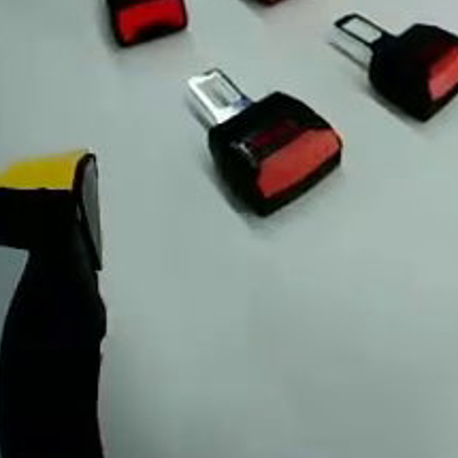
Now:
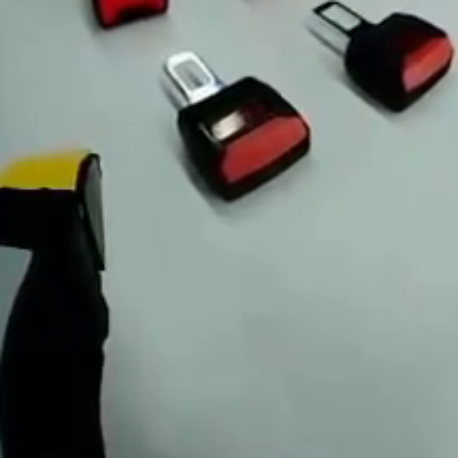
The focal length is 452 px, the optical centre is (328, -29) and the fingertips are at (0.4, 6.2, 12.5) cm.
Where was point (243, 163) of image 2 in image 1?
[279, 178]
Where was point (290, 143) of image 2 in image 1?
[323, 157]
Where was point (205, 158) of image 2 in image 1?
[239, 175]
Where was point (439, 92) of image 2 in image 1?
out of view
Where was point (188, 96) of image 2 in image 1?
[216, 115]
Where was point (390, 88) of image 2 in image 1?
[416, 98]
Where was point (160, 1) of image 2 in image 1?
[180, 17]
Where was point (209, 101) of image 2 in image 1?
[239, 118]
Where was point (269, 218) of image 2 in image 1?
[300, 231]
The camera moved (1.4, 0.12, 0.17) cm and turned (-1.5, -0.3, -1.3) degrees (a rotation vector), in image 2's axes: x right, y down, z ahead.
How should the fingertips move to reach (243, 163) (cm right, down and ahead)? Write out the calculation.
Same point in image 1: (279, 178)
Lens distortion: noticeable, but triangulation still works here
Corrected for the turn = (279, 178) rotated by (1.5, 0.3, 1.3) degrees = (277, 163)
Parallax in x = 277 − 243 = 34 px
Pixels from centre = 277 − 328 = -51 px
Depth = (focal length × move right − pixels from centre × move ahead) / parallax = (452 × 1.4 − (-51) × 0.17) / 34 = (632.8 − (-8.67)) / 34 = 641.47 / 34 = 18.9 cm
Right of the camera ≈ -3.9 cm
Down from the camera ≈ 8.7 cm
From the fingertips = (right, down, depth) − fingertips = (-3.9, 8.7, 18.9) − (0.4, 6.2, 12.5) = (-4.3, 2.5, 6.4) cm
Is that point where the fingertips would close? no
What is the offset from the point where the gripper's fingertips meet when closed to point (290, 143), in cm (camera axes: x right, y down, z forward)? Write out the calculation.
Same point in image 1: (323, 157)
Lens distortion: noticeable, but triangulation still works here
Corrected for the turn = (323, 157) rotated by (1.5, 0.3, 1.3) degrees = (321, 143)
Parallax in x = 321 − 290 = 31 px
Pixels from centre = 321 − 328 = -7 px
Depth = (focal length × move right − pixels from centre × move ahead) / parallax = (452 × 1.4 − (-7) × 0.17) / 31 = (632.8 − (-1.19)) / 31 = 633.99 / 31 = 20.5 cm
Right of the camera ≈ -1.8 cm
Down from the camera ≈ 8.3 cm
From the fingertips = (right, down, depth) − fingertips = (-1.8, 8.3, 20.5) − (0.4, 6.2, 12.5) = (-2.2, 2.1, 8.0) cm
Is that point where the fingertips would close? no
